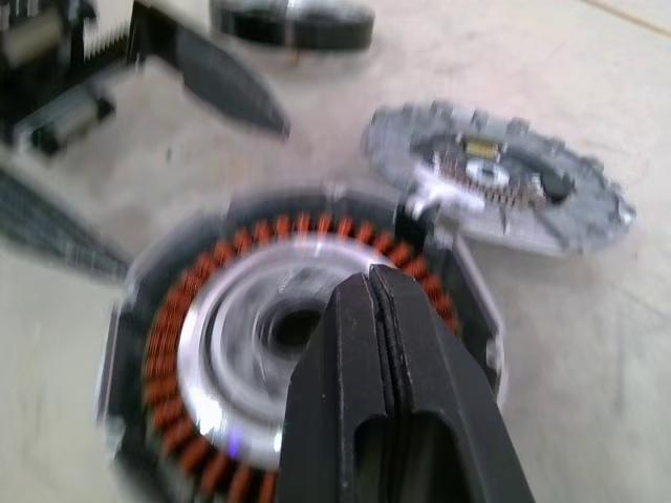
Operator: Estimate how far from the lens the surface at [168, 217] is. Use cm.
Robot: Around 16.0 centimetres.
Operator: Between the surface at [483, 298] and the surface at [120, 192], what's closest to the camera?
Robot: the surface at [483, 298]
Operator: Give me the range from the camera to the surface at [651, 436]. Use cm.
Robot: About 10.3 centimetres.
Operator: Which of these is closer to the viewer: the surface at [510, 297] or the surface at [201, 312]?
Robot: It's the surface at [201, 312].
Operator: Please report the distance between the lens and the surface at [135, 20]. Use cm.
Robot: The camera is 16.3 centimetres from the surface at [135, 20].
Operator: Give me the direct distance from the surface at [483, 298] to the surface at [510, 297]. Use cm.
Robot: Roughly 3.5 centimetres in a straight line.
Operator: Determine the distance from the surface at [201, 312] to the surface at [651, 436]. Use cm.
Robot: About 11.7 centimetres.
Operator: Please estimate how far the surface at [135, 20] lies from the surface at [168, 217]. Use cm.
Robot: Estimated: 8.1 centimetres.
